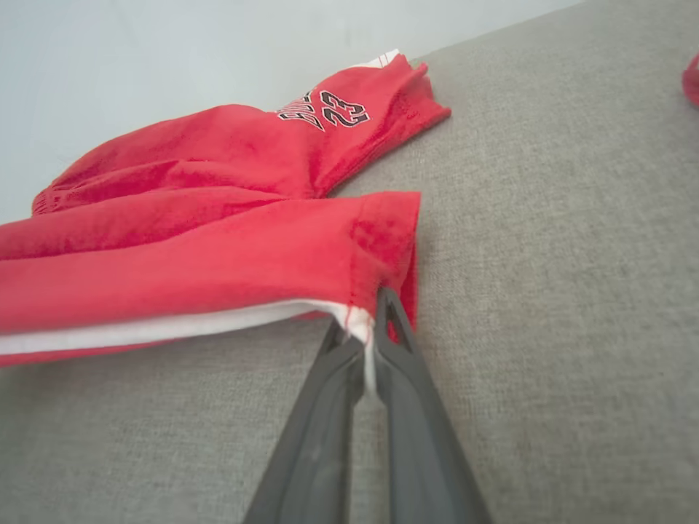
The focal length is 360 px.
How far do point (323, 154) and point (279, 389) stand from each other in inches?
4.47

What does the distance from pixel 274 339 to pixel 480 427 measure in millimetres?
79

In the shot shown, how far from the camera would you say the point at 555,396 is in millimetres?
86

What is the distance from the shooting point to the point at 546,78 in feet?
0.54

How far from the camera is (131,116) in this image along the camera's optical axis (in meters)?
0.55

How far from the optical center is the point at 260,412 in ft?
0.40

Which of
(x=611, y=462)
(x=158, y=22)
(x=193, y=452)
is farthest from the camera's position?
(x=158, y=22)

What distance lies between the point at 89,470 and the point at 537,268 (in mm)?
182

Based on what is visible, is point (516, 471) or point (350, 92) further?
point (350, 92)

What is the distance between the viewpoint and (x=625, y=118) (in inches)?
5.04

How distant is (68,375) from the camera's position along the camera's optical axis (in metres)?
0.18

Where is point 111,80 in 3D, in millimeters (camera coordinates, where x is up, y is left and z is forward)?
(251, 328, 510)

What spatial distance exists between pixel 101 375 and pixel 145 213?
0.08 meters

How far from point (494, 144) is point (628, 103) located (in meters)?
0.06

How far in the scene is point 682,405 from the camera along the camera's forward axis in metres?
0.07

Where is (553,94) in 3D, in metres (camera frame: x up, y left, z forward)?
(0.077, -0.093, 0.154)

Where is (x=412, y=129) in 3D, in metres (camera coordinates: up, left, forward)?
(0.065, -0.031, 0.175)

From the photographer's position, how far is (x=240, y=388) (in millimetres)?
132

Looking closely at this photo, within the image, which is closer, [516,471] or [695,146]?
[516,471]

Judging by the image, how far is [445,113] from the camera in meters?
0.17

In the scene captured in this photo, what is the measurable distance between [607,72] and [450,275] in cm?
12.7

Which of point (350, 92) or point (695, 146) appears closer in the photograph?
point (695, 146)

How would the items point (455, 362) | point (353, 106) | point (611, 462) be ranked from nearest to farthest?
point (611, 462) → point (455, 362) → point (353, 106)
